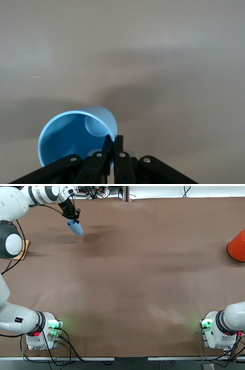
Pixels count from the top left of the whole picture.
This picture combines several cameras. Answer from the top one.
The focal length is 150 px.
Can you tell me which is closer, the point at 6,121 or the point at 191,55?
the point at 6,121

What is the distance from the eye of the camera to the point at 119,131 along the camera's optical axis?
330 millimetres

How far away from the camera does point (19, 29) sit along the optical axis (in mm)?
243

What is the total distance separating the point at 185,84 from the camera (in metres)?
0.34

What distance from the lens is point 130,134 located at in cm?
33.8

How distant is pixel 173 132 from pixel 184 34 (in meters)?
0.23

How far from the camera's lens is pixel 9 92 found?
0.26 metres

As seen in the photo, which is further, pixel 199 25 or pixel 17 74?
pixel 199 25

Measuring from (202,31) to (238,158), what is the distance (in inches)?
15.41

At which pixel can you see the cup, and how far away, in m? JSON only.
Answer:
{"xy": [73, 138], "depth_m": 0.195}

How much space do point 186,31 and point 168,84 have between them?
0.12 m

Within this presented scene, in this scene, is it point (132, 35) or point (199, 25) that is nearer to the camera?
point (132, 35)

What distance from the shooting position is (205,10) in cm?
30.8

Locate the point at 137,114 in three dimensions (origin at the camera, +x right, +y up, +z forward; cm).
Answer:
(3.0, -4.7, 33.0)

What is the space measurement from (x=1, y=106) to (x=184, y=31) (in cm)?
38.2

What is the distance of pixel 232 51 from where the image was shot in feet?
1.14

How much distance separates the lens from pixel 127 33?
283 mm

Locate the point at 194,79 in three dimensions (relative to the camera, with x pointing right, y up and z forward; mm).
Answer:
(166, 32, 343)
